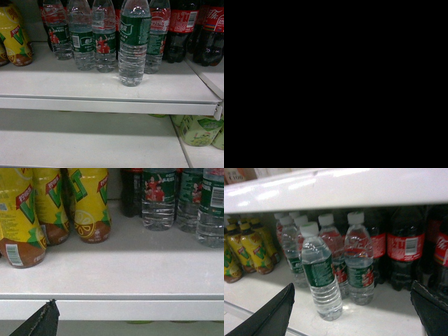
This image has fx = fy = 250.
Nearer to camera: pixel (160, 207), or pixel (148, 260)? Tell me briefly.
Going with pixel (148, 260).
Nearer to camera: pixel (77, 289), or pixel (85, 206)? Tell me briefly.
Going with pixel (77, 289).
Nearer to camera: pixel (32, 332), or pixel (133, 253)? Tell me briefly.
Going with pixel (32, 332).
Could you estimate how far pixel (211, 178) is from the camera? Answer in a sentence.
I'd estimate 363 millimeters.
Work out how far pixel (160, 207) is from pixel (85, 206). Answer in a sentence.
It comes to 142 millimeters.
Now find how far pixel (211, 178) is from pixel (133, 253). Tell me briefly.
Straight line: 171 millimeters.
